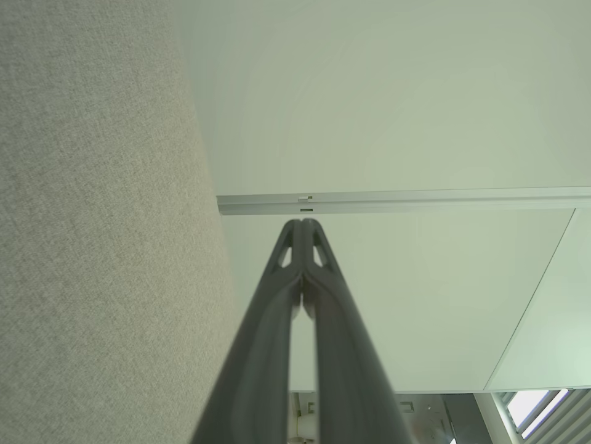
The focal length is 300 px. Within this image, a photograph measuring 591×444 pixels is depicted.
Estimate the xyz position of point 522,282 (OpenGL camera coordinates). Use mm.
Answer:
(697, -184, -911)

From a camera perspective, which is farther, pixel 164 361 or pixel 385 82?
pixel 385 82

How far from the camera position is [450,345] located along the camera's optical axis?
42.96 inches

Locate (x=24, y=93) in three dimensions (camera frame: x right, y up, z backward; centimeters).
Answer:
(-12.8, 6.0, -13.2)

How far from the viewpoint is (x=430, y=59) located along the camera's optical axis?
589 mm

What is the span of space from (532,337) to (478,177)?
0.71 meters

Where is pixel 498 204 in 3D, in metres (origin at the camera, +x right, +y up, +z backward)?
(0.523, 0.045, -0.766)

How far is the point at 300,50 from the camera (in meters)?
0.58

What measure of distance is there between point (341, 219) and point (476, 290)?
50.6cm

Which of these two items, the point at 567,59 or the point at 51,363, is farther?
the point at 567,59

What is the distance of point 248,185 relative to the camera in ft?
2.51

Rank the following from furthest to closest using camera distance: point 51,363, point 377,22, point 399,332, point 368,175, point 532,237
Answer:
point 399,332 → point 532,237 → point 368,175 → point 377,22 → point 51,363

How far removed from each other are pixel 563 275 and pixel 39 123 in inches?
47.72

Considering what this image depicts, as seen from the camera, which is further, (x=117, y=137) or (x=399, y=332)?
(x=399, y=332)

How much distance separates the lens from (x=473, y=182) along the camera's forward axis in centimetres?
74.8

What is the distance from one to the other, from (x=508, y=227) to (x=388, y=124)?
45.7 centimetres

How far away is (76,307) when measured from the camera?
165mm

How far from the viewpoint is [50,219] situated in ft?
0.49

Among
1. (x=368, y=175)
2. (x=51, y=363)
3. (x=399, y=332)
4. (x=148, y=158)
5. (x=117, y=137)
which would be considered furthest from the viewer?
(x=399, y=332)

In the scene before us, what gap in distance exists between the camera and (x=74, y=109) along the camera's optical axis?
6.39 inches

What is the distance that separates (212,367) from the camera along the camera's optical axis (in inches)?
14.36

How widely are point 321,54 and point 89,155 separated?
0.54 m

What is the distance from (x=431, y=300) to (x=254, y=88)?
2.712ft
